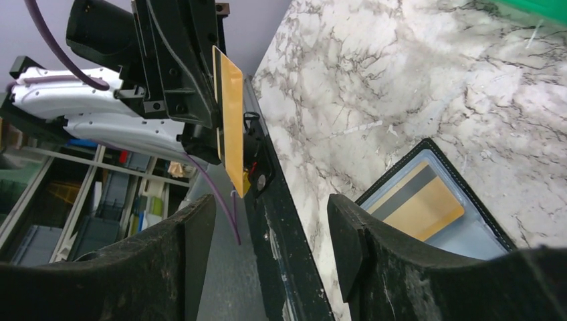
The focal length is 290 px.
From the viewpoint of this photo, the spot at (x=404, y=87) is 302 mm away.
distance from the spot at (x=421, y=179) to the spot at (x=404, y=87) is roughly 111 mm
Measured from the camera, the spot at (x=91, y=72) is 383 mm away.
When the spot at (x=35, y=191) and the spot at (x=172, y=114) are compared by camera distance, the farther is the spot at (x=35, y=191).
Along the camera's viewing axis, the spot at (x=434, y=110) is 264 mm out.
